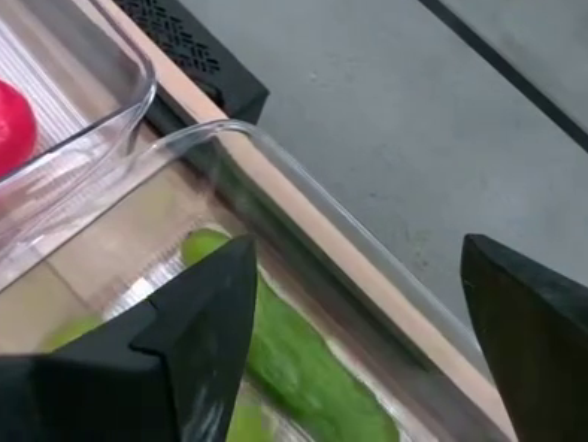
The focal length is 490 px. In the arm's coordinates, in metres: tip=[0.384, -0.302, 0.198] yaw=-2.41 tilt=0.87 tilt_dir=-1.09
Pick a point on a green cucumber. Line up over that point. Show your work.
Green cucumber: pixel (294, 368)
Going straight down, the gripper lands at: (235, 358)
Offset right in the picture ≈ 0.026 m
Offset up in the picture ≈ -0.007 m
Picture right, in the arm's axes = (cos(yaw), sin(yaw)) = (cos(-2.41), sin(-2.41)) = (-0.744, -0.668)
Picture up, in the arm's axes = (-sin(yaw), cos(yaw)) = (0.668, -0.744)
Move = offset right × picture right + offset up × picture up = 0.026 × (-0.744, -0.668) + (-0.007) × (0.668, -0.744) = (-0.024, -0.012) m
Target = tip + move = (0.384, -0.302) + (-0.024, -0.012) = (0.360, -0.314) m
Length of the move = √((-0.024)² + (-0.012)²) = 0.027 m
Lined up before the move (within 0.02 m)? 0.027 ≥ 0.02, so no
